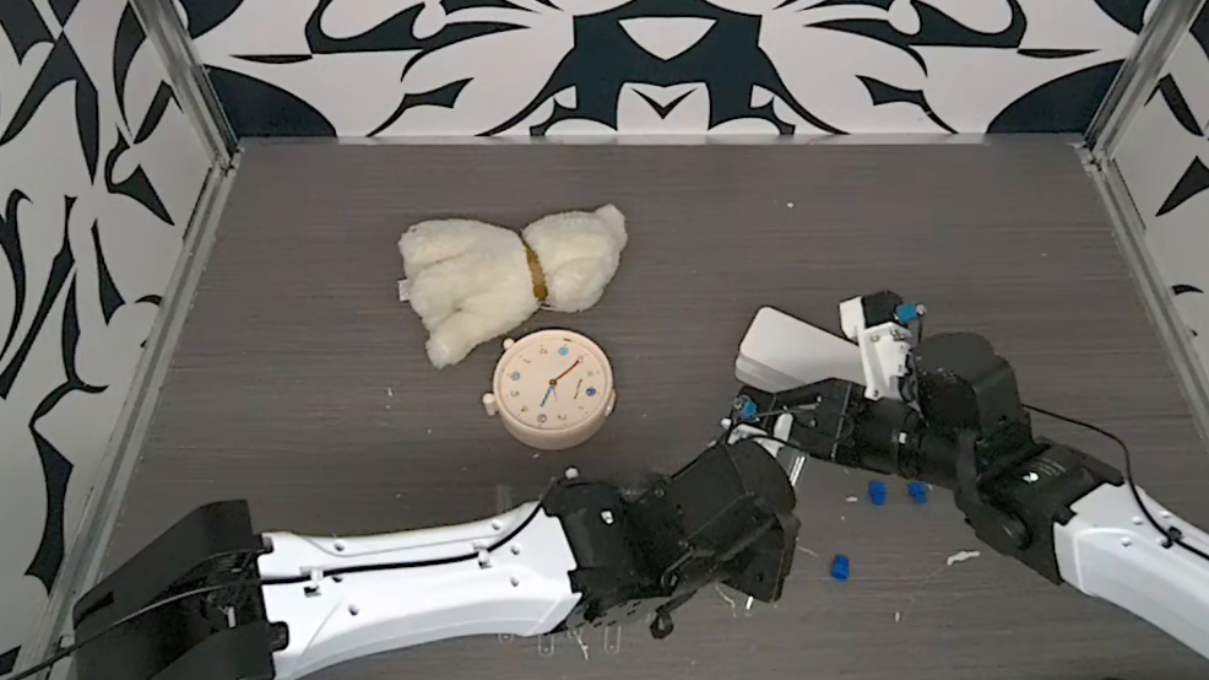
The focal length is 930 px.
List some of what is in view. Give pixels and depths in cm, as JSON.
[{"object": "pink round alarm clock", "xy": [553, 387], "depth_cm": 96.9}, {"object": "cream plush dog toy", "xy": [466, 281], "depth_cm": 96.4}]
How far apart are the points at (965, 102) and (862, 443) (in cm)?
66.7
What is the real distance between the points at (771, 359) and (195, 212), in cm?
77.7
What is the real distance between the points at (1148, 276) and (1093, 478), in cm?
65.5
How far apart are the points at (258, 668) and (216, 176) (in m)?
0.977
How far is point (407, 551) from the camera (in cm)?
49.4
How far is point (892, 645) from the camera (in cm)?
84.0
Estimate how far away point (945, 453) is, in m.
0.688
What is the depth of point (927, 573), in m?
0.875
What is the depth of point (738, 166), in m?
1.239
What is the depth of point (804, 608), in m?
0.859
